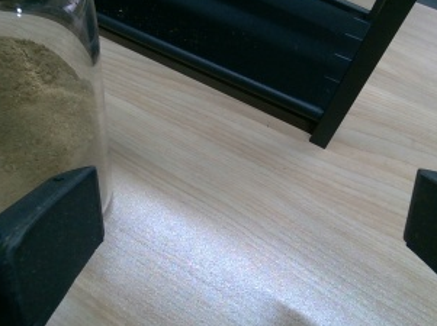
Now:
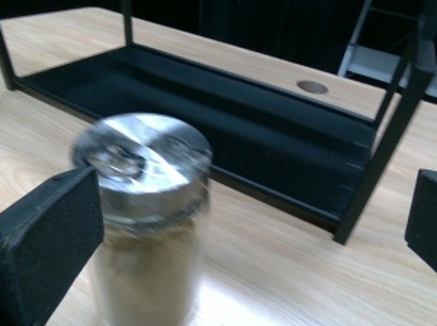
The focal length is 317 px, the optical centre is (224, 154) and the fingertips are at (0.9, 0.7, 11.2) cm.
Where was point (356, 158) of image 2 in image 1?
[345, 50]
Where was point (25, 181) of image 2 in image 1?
out of view
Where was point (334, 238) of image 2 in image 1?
[311, 139]
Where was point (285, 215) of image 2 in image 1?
[250, 109]
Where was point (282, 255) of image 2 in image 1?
[240, 156]
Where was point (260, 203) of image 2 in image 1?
[218, 93]
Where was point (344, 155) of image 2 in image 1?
[332, 46]
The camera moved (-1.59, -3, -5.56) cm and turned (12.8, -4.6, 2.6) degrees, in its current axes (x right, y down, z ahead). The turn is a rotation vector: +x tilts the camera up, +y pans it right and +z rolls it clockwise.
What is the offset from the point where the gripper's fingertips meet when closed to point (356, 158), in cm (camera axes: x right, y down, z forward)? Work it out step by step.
Same point in image 1: (345, 50)
Lens distortion: small
Without the rotation = (345, 50) rotated by (-12.8, 4.6, -2.6) degrees = (365, 116)
Parallax in y = 116 - 158 = -42 px
Pixels from centre = 116 - 154 = -38 px
Depth = (focal length * move down - pixels from centre * move ahead) / parallax = (317 * (-3) - (-38) * (-5.56)) / (-42) = (-951 - 211.28) / (-42) = -1162.28 / (-42) = 27.7 cm
Right of the camera = (x - centre x) * depth / focal length = (356 - 224) * 27.7 / 317 = 11.5 cm
Down from the camera = (y - centre y) * depth / focal length = (158 - 154) * 27.7 / 317 = 0.3 cm
From the fingertips = (right, down, depth) - fingertips = (11.5, 0.3, 27.7) - (0.9, 0.7, 11.2) = (10.6, -0.4, 16.5) cm
Is that point where the fingertips would close? no
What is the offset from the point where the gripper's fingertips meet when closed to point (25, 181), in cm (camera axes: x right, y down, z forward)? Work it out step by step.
Same point in image 1: out of view, so can't triangulate
Depth ~ 20.5 cm
Right of the camera = (x - centre x) * depth / focal length = (25 - 224) * 20.5 / 317 = -12.9 cm
Down from the camera = (y - centre y) * depth / focal length = (181 - 154) * 20.5 / 317 = 1.7 cm
From the fingertips = (right, down, depth) - fingertips = (-12.9, 1.7, 20.5) - (0.9, 0.7, 11.2) = (-13.8, 1.0, 9.3) cm
Is that point where the fingertips would close? no
